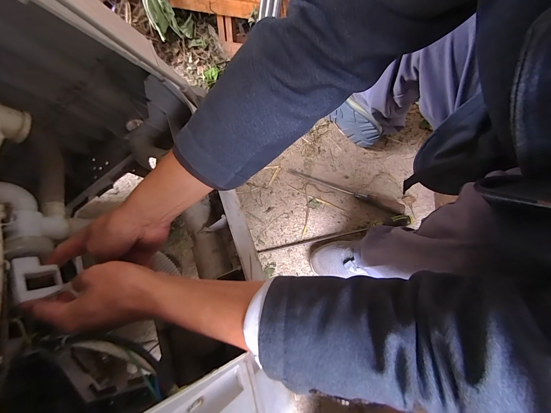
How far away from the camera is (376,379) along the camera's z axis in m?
0.18

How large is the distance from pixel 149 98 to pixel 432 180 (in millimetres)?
480

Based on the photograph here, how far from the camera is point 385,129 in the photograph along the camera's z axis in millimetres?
670

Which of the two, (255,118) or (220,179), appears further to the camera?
(220,179)

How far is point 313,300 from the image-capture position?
22.1 centimetres

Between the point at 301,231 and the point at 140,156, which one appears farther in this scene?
the point at 301,231

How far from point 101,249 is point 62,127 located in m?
0.35

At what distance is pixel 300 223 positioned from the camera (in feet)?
2.11

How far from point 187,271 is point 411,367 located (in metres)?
0.53

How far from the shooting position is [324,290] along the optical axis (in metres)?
0.23

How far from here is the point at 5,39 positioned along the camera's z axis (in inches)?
13.14

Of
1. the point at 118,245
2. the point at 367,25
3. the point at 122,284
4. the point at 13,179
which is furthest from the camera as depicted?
the point at 13,179

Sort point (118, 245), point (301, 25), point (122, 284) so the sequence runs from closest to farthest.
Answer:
point (301, 25) → point (122, 284) → point (118, 245)

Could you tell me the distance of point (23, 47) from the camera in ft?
1.15

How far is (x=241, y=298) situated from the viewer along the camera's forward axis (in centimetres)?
23.6

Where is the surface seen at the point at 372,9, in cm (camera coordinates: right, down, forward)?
(6.8, -13.8, 17.4)

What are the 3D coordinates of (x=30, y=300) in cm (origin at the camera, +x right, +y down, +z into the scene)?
(-26.9, 10.3, 27.3)

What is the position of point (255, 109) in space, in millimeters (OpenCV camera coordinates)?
(-19, -94, 239)

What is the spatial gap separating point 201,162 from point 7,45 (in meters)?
0.34

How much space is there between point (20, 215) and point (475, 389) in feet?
1.58

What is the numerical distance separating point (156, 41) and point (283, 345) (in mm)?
911

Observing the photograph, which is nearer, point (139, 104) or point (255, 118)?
point (255, 118)

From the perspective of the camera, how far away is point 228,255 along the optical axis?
36.9 centimetres
